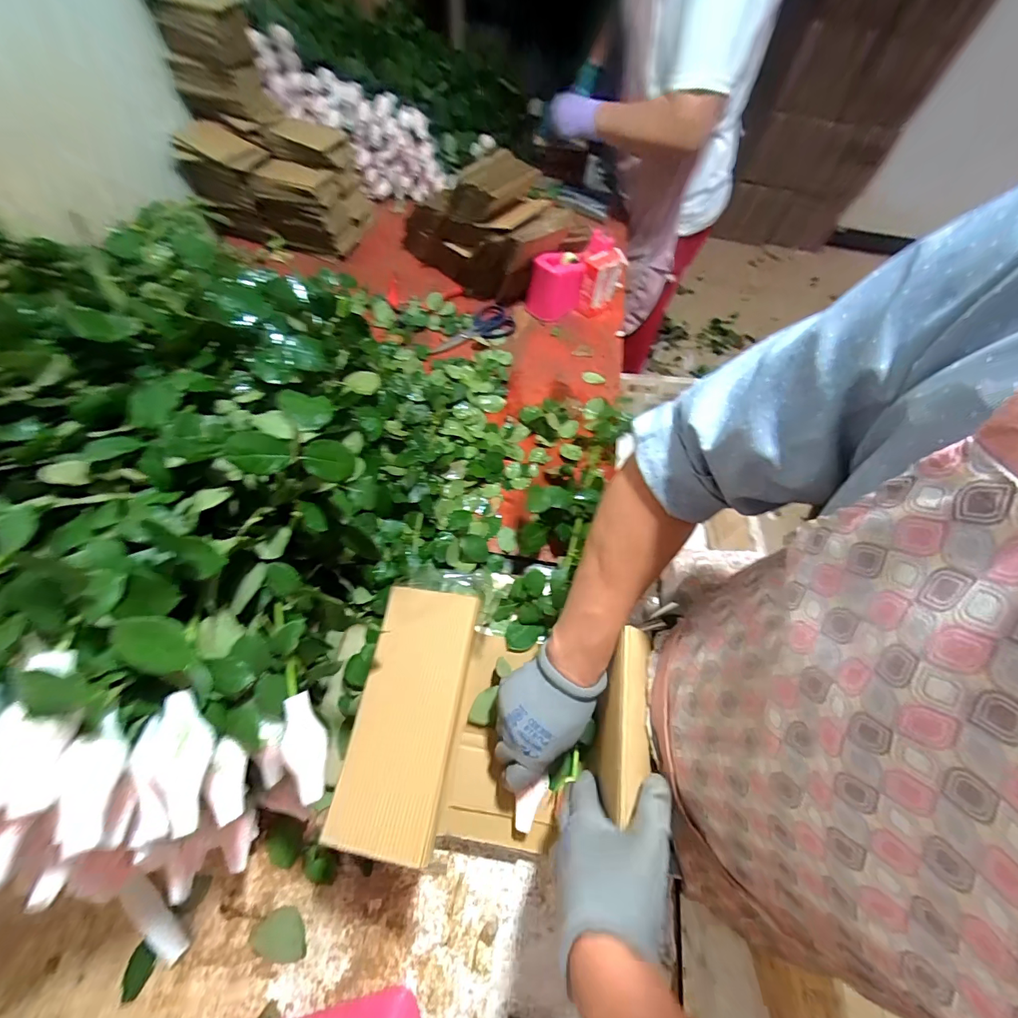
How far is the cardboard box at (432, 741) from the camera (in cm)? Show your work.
Opposite edges: (343, 759), (650, 756)
Actual size parallel to the image plane ≈ 30.7 cm
Apparent size = √((650 − 343)² + (759 − 756)²) = 307 px
Focal length ≈ 430 px
Depth = focal length × actual size / apparent size = 430 × 30.7 / 307 = 43.0 cm
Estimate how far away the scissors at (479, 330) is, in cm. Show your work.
Opposite edges: (430, 351), (515, 327)
Actual size parallel to the image plane ≈ 17.5 cm
Apparent size = √((515 − 430)² + (351 − 327)²) = 88 px
Depth = focal length × actual size / apparent size = 430 × 17.5 / 88 = 85.5 cm
